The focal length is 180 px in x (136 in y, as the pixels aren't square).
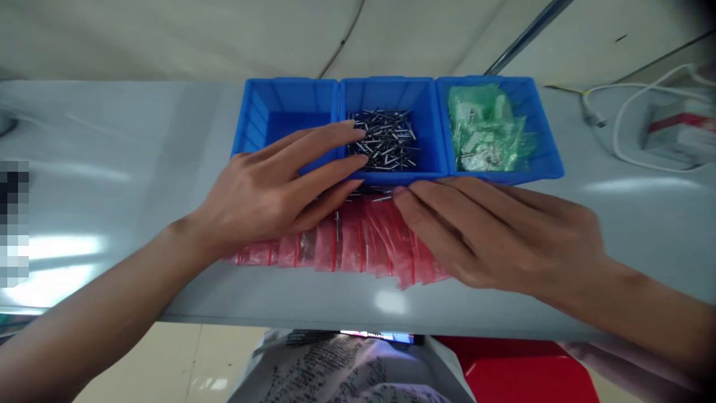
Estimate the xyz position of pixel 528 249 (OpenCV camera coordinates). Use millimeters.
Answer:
(76, 28, 92)

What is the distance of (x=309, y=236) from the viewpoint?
0.578ft

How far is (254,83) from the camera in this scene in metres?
0.172

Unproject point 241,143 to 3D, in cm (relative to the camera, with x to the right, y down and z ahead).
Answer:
(-11.1, -7.4, 15.5)

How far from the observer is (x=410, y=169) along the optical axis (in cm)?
21.5

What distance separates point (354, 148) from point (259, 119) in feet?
0.388

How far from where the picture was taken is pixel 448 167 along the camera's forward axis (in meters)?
0.169

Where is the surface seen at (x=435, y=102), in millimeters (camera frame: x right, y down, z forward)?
(74, -130, 187)

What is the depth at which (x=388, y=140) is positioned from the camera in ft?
0.694

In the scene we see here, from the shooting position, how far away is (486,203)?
10.9 cm

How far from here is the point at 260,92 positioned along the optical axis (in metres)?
0.184

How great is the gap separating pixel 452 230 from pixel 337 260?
10.6 cm

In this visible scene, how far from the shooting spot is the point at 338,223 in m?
0.180

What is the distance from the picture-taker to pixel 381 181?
0.159 meters
